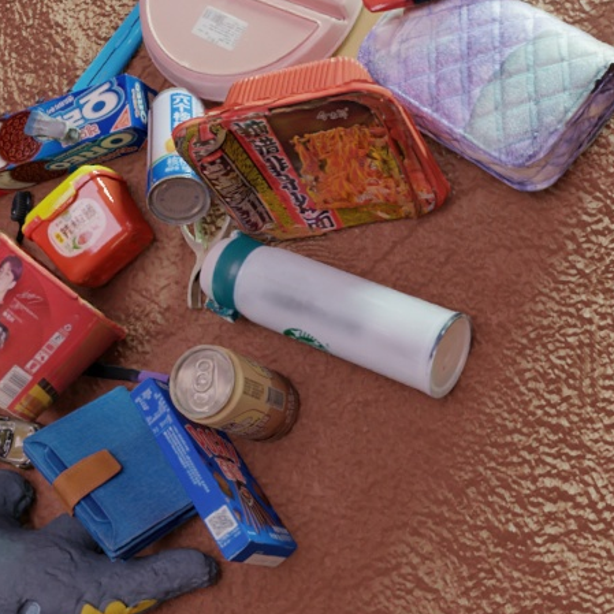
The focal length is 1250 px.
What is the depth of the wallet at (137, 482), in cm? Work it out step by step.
Opposite edges: (70, 412), (147, 547)
Actual size across the line of sight ≈ 12.4 cm
Apparent size = sqrt((147 - 70)^2 + (547 - 412)^2) = 155 px
Distance = focal length * actual size / apparent size = 1250 * 12.4 / 155 = 100.0 cm
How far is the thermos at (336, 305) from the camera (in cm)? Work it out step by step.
Opposite edges: (201, 265), (466, 363)
Actual size across the line of sight ≈ 22.3 cm
Apparent size = sqrt((466 - 201)^2 + (363 - 265)^2) = 283 px
Distance = focal length * actual size / apparent size = 1250 * 22.3 / 283 = 98.5 cm
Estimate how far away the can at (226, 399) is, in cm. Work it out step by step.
Opposite edges: (172, 369), (297, 419)
Actual size across the line of sight ≈ 10.4 cm
Apparent size = sqrt((297 - 172)^2 + (419 - 369)^2) = 135 px
Distance = focal length * actual size / apparent size = 1250 * 10.4 / 135 = 96.3 cm
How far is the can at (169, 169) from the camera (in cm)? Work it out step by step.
Opposite edges: (179, 88), (178, 226)
Actual size across the line of sight ≈ 11.9 cm
Apparent size = sqrt((179 - 178)^2 + (226 - 88)^2) = 138 px
Distance = focal length * actual size / apparent size = 1250 * 11.9 / 138 = 107.8 cm
